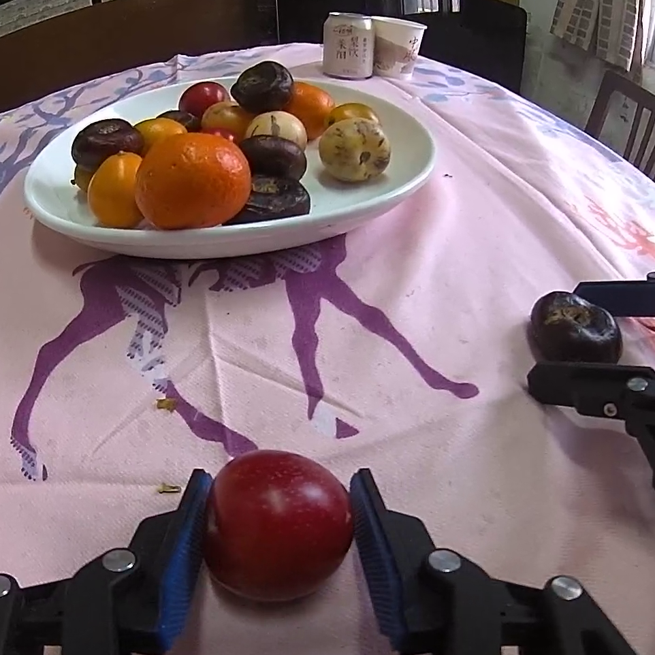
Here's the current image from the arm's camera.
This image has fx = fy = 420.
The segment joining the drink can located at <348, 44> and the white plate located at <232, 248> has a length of 42.8 centimeters.
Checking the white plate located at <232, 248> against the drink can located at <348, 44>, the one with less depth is the white plate.
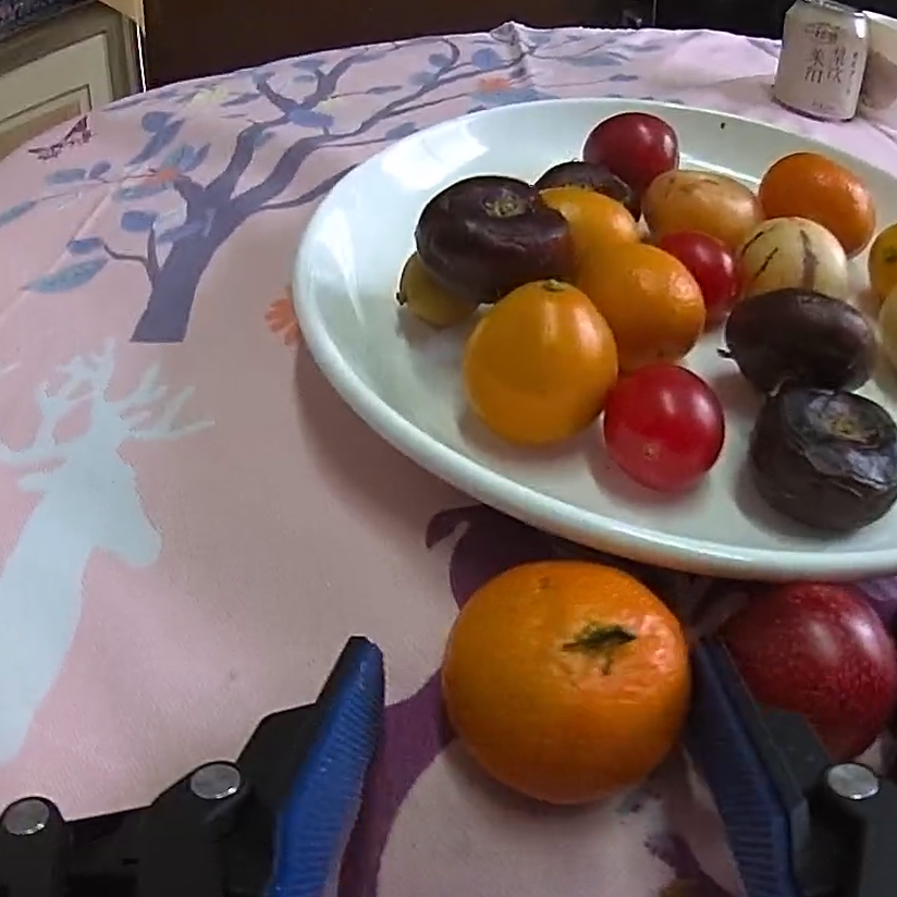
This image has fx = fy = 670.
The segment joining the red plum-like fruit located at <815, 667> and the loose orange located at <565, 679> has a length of 4.4 centimeters.
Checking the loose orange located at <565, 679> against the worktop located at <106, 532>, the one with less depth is the loose orange.
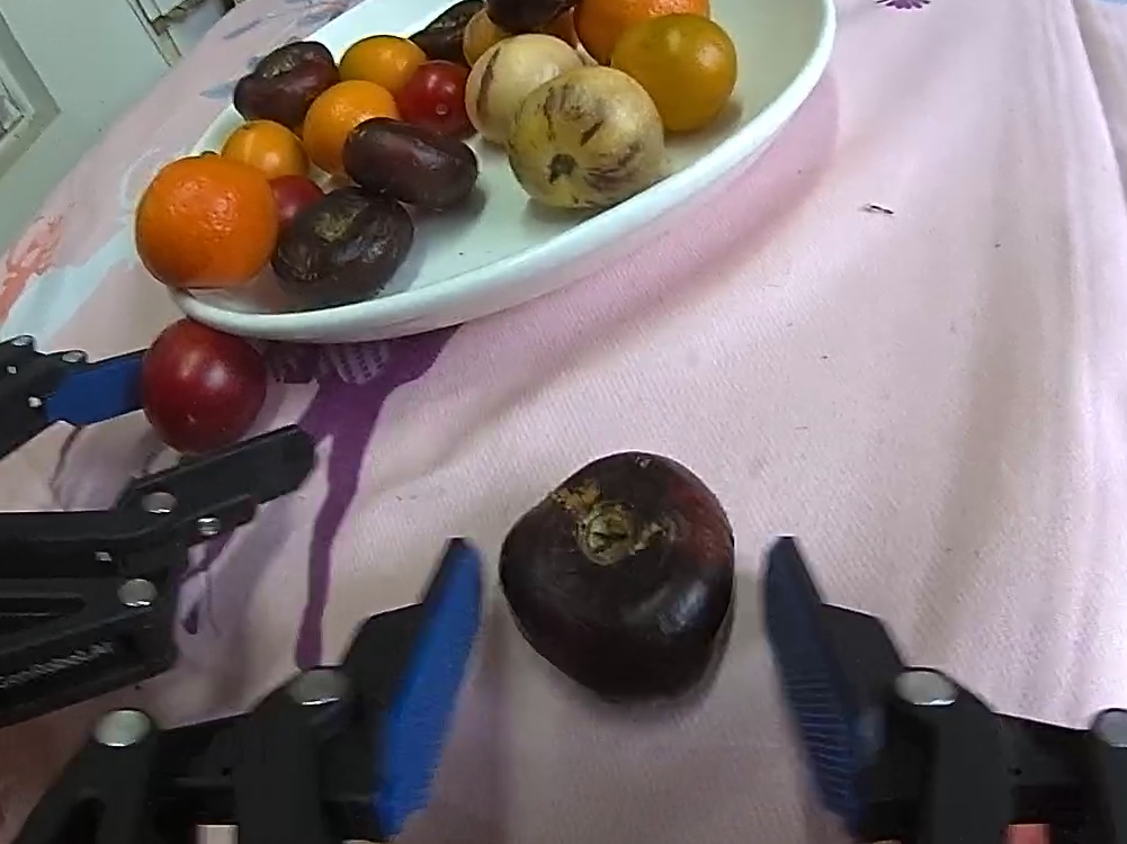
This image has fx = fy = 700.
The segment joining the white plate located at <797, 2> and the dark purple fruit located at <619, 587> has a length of 19.8 centimeters.
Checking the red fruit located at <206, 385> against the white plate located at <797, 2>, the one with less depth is the red fruit.
